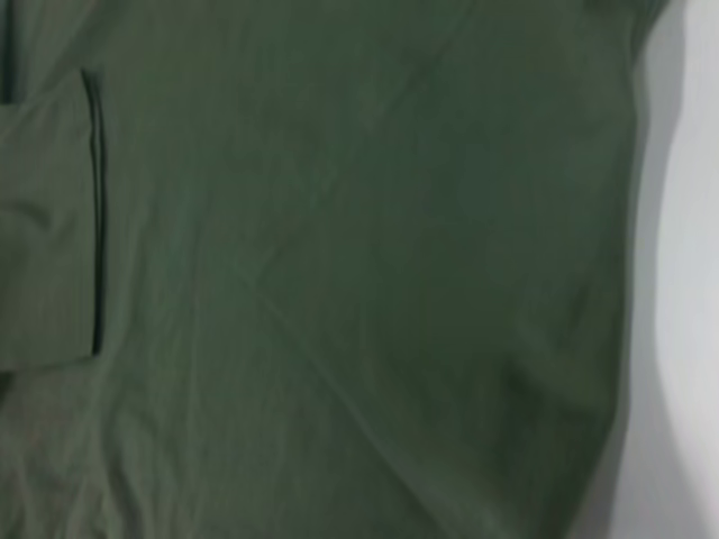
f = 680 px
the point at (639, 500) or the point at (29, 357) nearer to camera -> The point at (639, 500), I think.
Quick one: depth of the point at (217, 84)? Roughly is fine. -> It's roughly 35 cm from the lens.
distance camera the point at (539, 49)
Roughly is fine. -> About 24 cm from the camera.
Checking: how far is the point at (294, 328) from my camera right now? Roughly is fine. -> About 28 cm.
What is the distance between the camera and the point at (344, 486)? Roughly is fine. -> Depth: 25 cm.
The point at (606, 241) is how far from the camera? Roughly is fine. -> It's 22 cm away.
